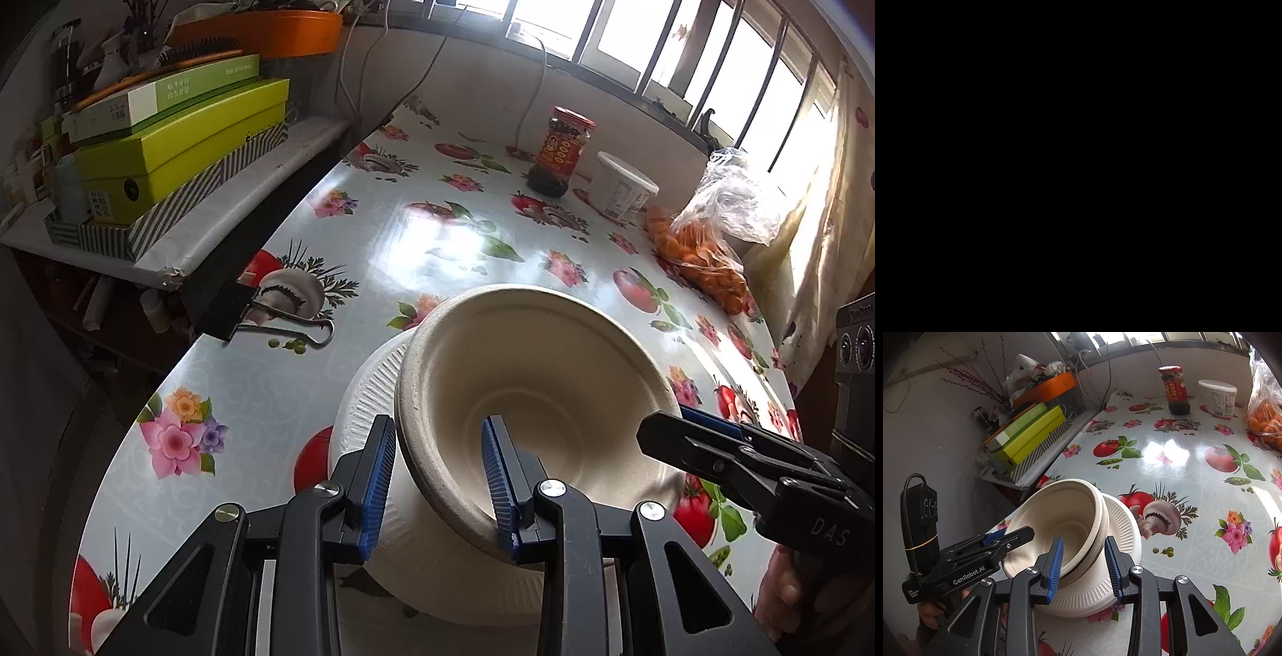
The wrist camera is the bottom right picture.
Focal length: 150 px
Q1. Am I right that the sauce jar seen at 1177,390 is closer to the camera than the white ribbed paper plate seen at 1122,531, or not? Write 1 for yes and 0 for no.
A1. 0

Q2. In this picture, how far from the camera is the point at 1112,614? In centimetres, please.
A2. around 13.2 centimetres

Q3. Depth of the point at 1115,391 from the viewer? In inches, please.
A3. around 19.1 inches

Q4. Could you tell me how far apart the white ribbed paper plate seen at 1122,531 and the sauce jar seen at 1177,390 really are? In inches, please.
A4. around 14.6 inches

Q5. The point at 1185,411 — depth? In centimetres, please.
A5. around 28.8 centimetres

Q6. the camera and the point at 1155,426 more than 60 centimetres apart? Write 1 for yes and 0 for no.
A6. 0

